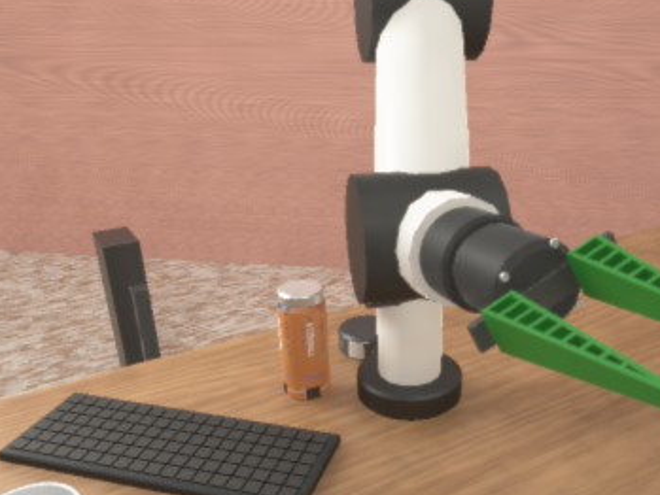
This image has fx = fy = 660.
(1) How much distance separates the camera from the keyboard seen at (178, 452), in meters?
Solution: Approximately 0.715 metres.
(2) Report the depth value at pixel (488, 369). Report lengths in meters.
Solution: Approximately 0.880 metres.
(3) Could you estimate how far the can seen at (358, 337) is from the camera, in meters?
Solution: Approximately 0.913 metres.
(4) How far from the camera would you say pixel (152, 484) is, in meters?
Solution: Approximately 0.676 metres.
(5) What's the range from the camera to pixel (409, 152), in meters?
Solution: Approximately 0.524 metres.
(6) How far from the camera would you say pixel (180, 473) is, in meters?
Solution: Approximately 0.681 metres.
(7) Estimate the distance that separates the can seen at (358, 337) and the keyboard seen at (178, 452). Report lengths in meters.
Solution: Approximately 0.301 metres.
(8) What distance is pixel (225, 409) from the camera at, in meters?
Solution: Approximately 0.822 metres.
